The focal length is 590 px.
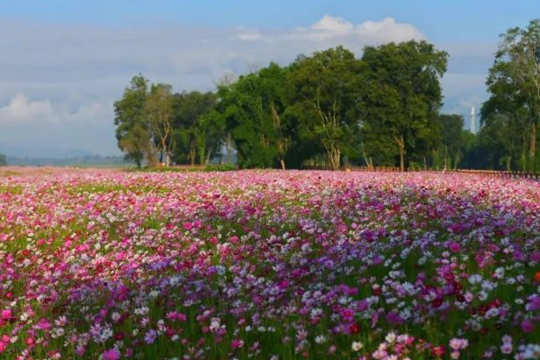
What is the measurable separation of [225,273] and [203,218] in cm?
433

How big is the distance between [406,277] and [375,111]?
6273 cm

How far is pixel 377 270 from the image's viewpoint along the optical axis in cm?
751

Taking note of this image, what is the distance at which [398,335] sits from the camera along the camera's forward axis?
521cm

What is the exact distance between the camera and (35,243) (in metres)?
12.6

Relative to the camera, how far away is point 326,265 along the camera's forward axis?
730 centimetres

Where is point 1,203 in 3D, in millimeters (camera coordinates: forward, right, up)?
(17289, -8018, -711)

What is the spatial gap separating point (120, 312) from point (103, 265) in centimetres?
232

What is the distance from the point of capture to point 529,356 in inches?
144

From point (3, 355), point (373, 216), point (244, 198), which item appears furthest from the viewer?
point (244, 198)

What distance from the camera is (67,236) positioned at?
12814 mm

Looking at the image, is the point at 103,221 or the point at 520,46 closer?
the point at 103,221

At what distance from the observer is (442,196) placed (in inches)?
534

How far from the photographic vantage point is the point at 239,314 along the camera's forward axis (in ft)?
21.2

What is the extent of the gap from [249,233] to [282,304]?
3.96 meters

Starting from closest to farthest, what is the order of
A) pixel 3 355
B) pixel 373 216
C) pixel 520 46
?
pixel 3 355 < pixel 373 216 < pixel 520 46

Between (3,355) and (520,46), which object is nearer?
(3,355)

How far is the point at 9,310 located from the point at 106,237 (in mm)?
4459

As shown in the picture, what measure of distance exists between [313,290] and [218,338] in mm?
1497

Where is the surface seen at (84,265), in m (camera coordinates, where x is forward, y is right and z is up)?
(9.87, -3.16, -1.45)

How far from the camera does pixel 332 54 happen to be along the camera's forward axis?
2879 inches

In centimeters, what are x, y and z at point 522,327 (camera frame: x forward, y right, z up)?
(440, 189, -110)

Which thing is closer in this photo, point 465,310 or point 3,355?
point 465,310
